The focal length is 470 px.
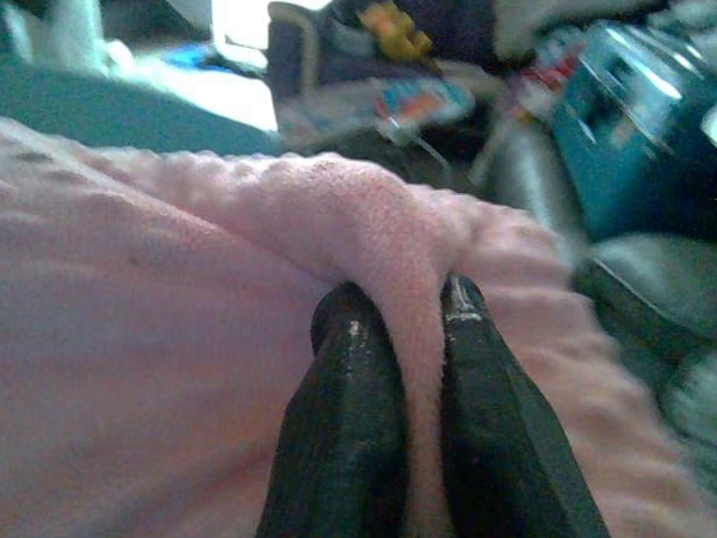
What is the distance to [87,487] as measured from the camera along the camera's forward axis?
0.085 m

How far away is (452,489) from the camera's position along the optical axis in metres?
0.061

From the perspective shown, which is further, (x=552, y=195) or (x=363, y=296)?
(x=552, y=195)

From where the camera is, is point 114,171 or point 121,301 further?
point 114,171

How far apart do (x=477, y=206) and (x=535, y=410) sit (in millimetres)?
109

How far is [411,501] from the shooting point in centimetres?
6.1

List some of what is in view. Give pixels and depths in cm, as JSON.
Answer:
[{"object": "pillow", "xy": [166, 375], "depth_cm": 9.9}]

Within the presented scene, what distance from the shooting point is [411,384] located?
0.066 metres

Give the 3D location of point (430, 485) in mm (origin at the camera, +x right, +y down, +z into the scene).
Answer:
(9, 28, 62)

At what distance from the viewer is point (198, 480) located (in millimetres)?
87

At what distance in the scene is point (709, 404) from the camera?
0.388 metres

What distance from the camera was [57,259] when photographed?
0.359 ft

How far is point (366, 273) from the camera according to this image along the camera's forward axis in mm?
76

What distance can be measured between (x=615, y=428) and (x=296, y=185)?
3.50 inches

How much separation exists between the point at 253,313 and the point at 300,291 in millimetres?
12

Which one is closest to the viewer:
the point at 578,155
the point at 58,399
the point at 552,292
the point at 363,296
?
the point at 363,296

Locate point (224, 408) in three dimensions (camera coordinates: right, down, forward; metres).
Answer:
(-0.027, 0.028, 0.096)
